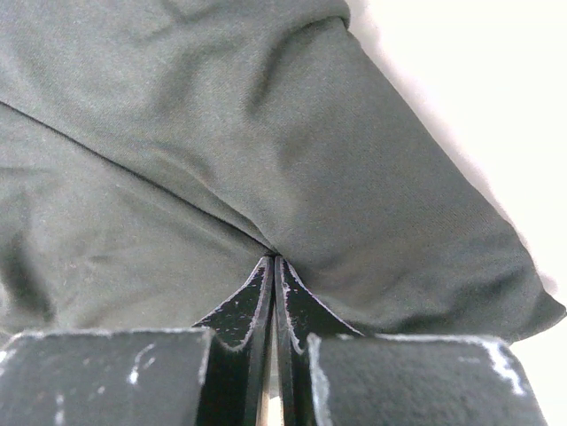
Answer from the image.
Along the camera's viewing axis, pixel [159, 17] is 0.09 metres out.
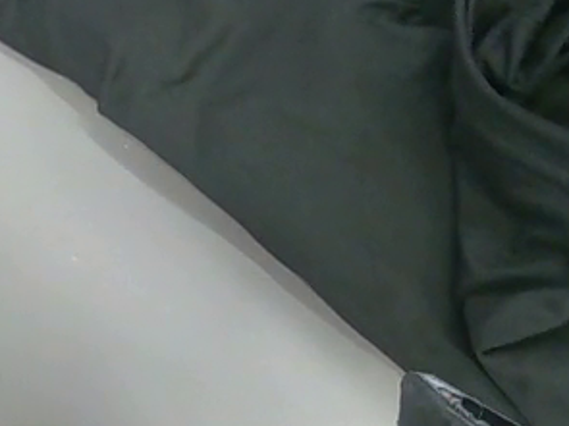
Along the camera's viewing axis, pixel [541, 130] is 0.26 metres out.
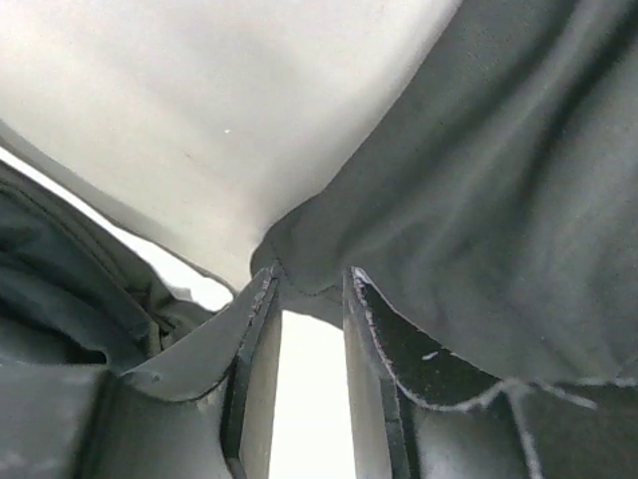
Along the camera's viewing axis, pixel [452, 133] is 0.16 metres out.
